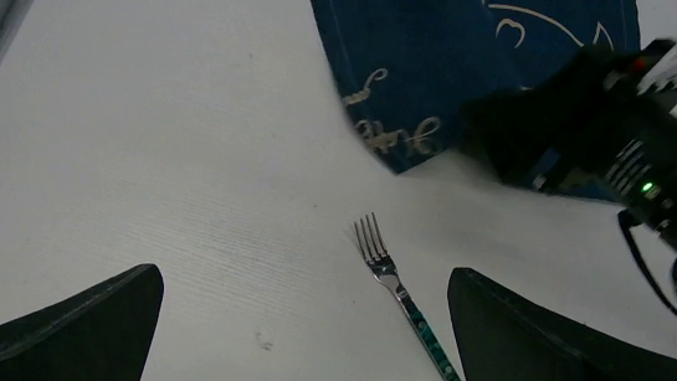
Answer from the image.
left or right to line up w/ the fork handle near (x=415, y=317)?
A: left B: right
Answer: B: right
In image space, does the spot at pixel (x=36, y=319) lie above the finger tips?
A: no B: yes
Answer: A: no
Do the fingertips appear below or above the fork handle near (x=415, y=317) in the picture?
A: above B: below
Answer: A: above
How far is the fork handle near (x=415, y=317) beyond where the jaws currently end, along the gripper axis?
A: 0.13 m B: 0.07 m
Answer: A: 0.13 m
